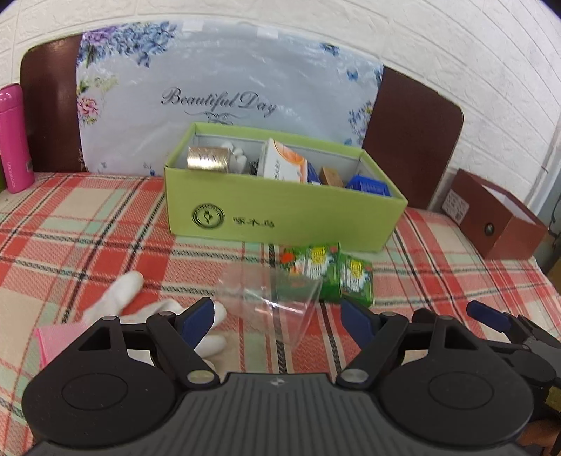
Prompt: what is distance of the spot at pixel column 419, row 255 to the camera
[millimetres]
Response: About 362 millimetres.

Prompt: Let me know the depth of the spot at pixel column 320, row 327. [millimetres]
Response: The spot at pixel column 320, row 327 sits about 238 millimetres away.

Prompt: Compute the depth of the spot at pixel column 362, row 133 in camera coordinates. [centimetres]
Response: It's 39.4 centimetres away.

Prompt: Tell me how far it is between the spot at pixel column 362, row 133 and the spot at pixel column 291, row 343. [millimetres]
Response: 346 millimetres

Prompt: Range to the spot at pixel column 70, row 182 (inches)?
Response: It's roughly 13.0 inches from the lens.

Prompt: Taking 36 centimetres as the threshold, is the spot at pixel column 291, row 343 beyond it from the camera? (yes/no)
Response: No.

